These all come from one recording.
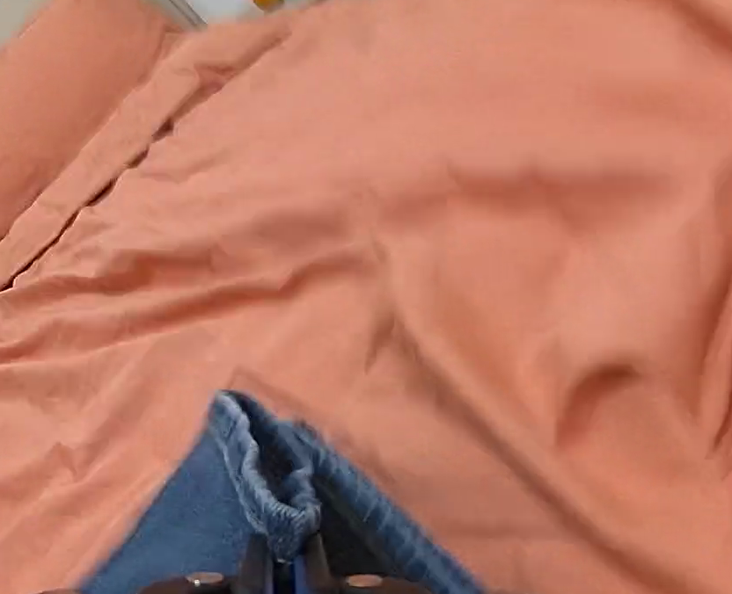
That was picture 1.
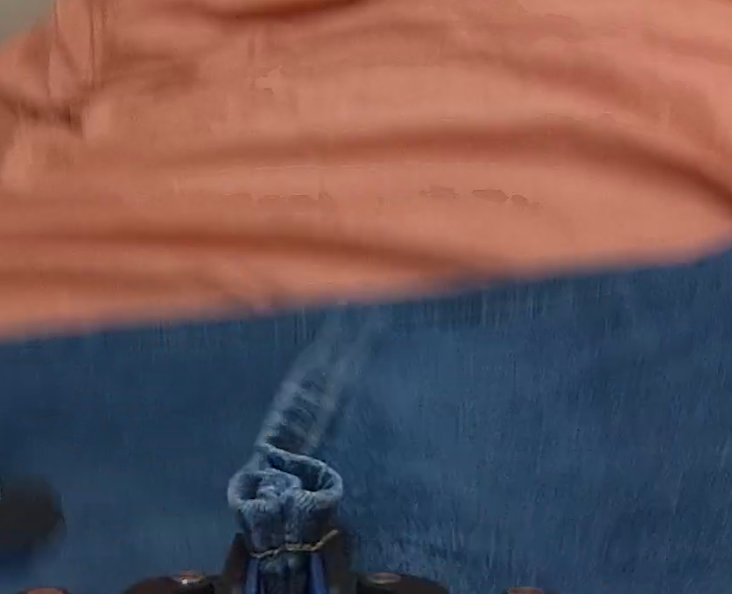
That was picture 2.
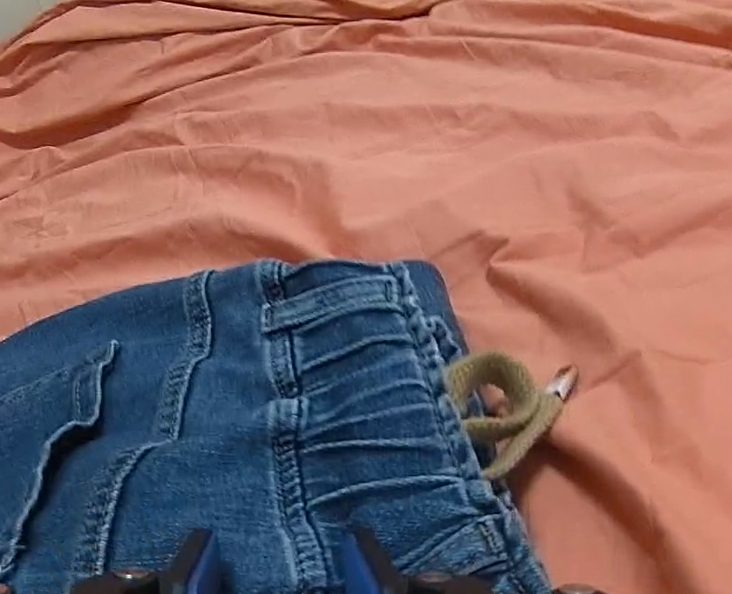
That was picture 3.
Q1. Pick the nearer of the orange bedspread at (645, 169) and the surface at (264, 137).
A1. The orange bedspread at (645, 169).

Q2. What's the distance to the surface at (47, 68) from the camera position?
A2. 818 mm.

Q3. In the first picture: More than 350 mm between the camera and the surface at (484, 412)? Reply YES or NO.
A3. NO.

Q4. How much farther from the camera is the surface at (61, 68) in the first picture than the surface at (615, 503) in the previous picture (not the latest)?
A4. 743 mm.

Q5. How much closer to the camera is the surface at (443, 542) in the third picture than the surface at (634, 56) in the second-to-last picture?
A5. 282 mm.

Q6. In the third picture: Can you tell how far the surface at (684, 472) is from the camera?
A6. 182 mm.

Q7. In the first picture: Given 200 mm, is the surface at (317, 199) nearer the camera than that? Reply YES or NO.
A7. NO.

